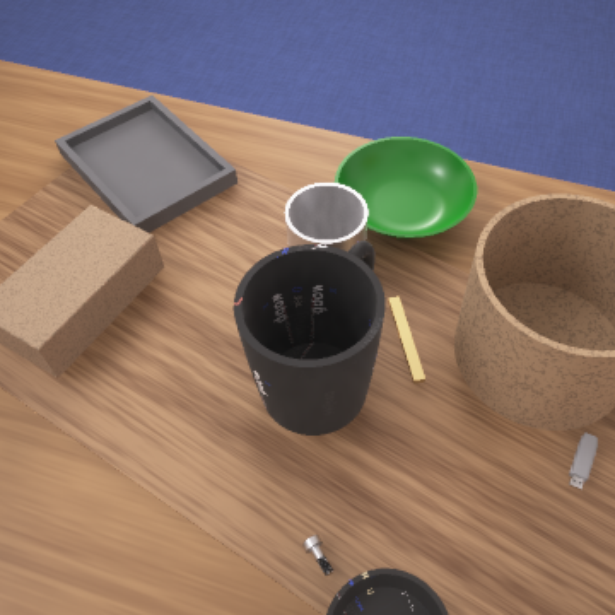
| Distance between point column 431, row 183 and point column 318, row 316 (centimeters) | 19 |
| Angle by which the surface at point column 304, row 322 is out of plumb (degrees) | 4 |
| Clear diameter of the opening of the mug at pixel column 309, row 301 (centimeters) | 8 |
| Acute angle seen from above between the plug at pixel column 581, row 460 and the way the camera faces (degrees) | 31 |
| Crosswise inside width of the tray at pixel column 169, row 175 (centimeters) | 9 |
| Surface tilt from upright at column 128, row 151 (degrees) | 90 |
